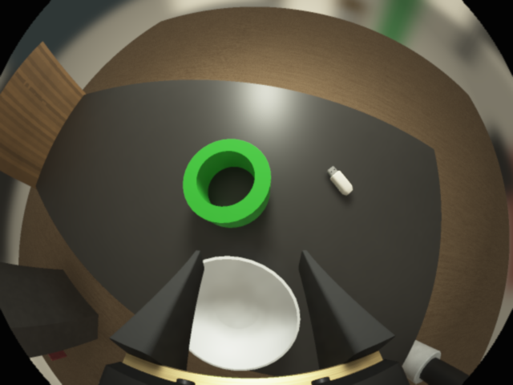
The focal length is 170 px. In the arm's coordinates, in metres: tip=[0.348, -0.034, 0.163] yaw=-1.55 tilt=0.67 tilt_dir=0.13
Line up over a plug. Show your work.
Plug: pixel (340, 180)
Going straight down, the gripper lands at: (260, 253)
Gap right in the picture ≈ 0.122 m
Gap up in the picture ≈ 0.098 m
Picture right, in the arm's axes = (cos(yaw), sin(yaw)) = (cos(-1.55), sin(-1.55)) = (0.021, -1.000)
Picture up, in the arm's axes = (-sin(yaw), cos(yaw)) = (1.000, 0.021)
Move = gap right × picture right + gap up × picture up = 0.122 × (0.021, -1.000) + 0.098 × (1.000, 0.021) = (0.101, -0.120) m
Target = tip + move = (0.348, -0.034) + (0.101, -0.120) = (0.449, -0.154) m
Distance to move = √(0.101² + (-0.120)²) = 0.157 m
Already lined up (within 0.02 m)? 0.157 ≥ 0.02, so no
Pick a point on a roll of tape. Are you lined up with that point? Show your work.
Roll of tape: pixel (220, 161)
Going straight down, the gripper lands at: (260, 253)
Gap right in the picture ≈ -0.056 m
Gap up in the picture ≈ 0.128 m
Picture right, in the arm's axes = (cos(yaw), sin(yaw)) = (cos(-1.55), sin(-1.55)) = (0.021, -1.000)
Picture up, in the arm's axes = (-sin(yaw), cos(yaw)) = (1.000, 0.021)
Move = gap right × picture right + gap up × picture up = -0.056 × (0.021, -1.000) + 0.128 × (1.000, 0.021) = (0.127, 0.059) m
Target = tip + move = (0.348, -0.034) + (0.127, 0.059) = (0.475, 0.025) m
Distance to move = √(0.127² + 0.059²) = 0.140 m
Lined up (within 0.02 m)? 0.140 ≥ 0.02, so no
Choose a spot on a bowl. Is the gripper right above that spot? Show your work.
Bowl: pixel (243, 315)
Going straight down, the gripper lands at: (260, 253)
Gap right in the picture ≈ -0.024 m
Gap up in the picture ≈ -0.091 m
Picture right, in the arm's axes = (cos(yaw), sin(yaw)) = (cos(-1.55), sin(-1.55)) = (0.021, -1.000)
Picture up, in the arm's axes = (-sin(yaw), cos(yaw)) = (1.000, 0.021)
Move = gap right × picture right + gap up × picture up = -0.024 × (0.021, -1.000) + (-0.091) × (1.000, 0.021) = (-0.092, 0.022) m
Target = tip + move = (0.348, -0.034) + (-0.092, 0.022) = (0.256, -0.012) m
Distance to move = √((-0.092)² + 0.022²) = 0.095 m
Lined up (within 0.02 m)? 0.095 ≥ 0.02, so no
